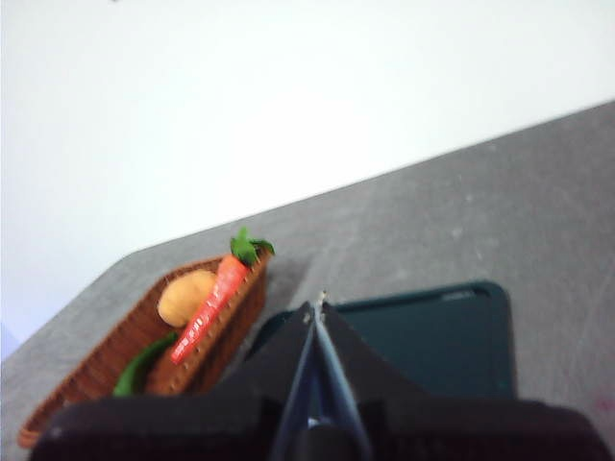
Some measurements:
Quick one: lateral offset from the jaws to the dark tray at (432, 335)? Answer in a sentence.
To be in line with the dark tray at (432, 335), the fingertips should slide 0.104 m right.
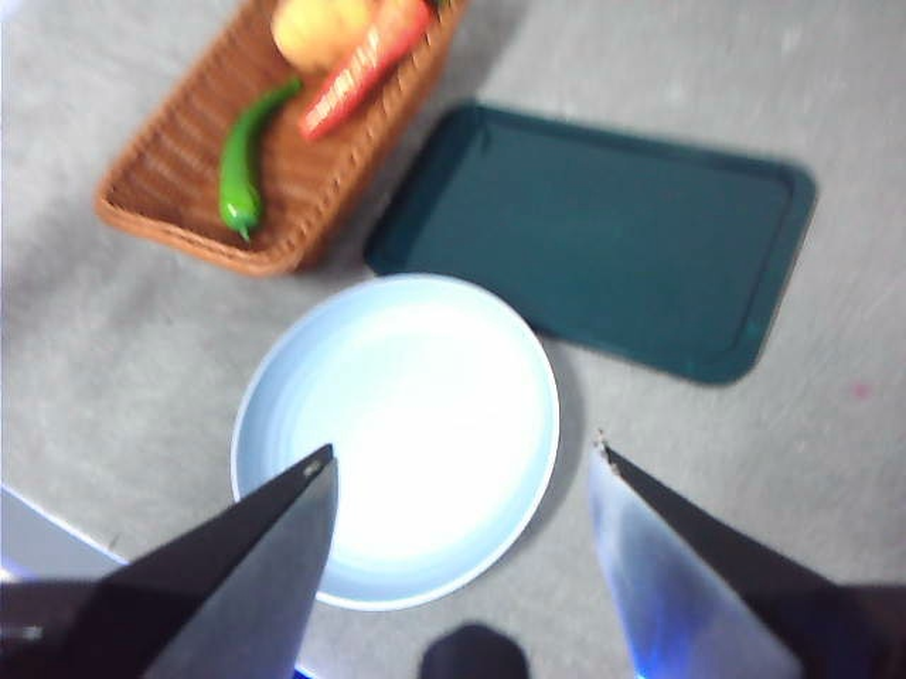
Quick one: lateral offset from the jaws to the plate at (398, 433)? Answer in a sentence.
To be in line with the plate at (398, 433), the fingertips should slide 0.041 m left.
